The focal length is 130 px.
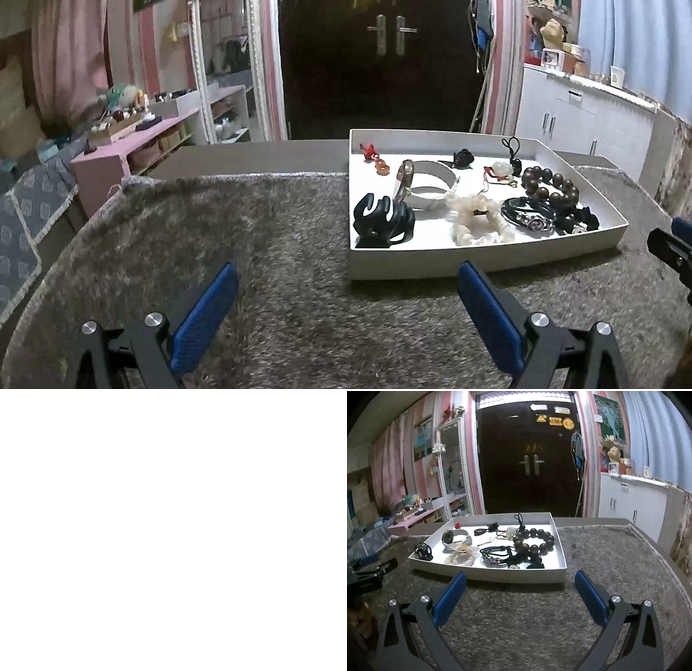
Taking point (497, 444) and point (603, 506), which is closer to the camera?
point (603, 506)

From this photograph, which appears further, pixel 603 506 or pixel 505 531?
pixel 603 506

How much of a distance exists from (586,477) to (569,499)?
1.314 ft

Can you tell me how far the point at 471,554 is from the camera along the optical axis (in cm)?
25.9

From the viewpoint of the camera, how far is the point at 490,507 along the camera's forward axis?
1.902 metres

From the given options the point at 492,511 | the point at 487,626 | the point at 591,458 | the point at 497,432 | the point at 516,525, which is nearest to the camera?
the point at 487,626

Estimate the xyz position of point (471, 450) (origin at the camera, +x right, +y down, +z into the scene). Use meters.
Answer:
(-0.620, -1.057, 1.401)

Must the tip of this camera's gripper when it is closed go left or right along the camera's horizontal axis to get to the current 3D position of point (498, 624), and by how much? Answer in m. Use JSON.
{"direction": "left", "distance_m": 0.029}

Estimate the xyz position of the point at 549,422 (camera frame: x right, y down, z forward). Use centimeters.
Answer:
(39.1, -145.7, 126.5)

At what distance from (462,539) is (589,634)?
13.95 inches

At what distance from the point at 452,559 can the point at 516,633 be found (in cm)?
19.8

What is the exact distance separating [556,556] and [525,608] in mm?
130

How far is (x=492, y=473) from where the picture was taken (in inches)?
65.73

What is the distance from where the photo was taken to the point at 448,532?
0.994 feet

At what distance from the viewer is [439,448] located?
118.8cm

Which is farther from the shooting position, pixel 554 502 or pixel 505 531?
pixel 554 502

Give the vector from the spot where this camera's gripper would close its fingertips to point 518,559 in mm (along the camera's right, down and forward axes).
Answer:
(-3, 14, 116)

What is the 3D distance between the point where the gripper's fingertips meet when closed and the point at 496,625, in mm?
88

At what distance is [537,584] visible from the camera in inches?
7.84

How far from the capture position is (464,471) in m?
1.343

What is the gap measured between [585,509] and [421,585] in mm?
1883

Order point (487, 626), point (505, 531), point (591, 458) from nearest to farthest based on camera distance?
1. point (487, 626)
2. point (505, 531)
3. point (591, 458)

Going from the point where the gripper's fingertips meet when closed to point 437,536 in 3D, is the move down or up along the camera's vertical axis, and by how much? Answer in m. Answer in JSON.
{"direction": "up", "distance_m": 0.025}

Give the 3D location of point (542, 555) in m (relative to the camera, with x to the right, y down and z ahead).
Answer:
(0.046, 0.046, 0.264)

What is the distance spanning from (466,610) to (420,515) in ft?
4.777

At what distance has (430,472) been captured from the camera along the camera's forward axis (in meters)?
1.356

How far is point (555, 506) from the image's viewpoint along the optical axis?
70.43 inches
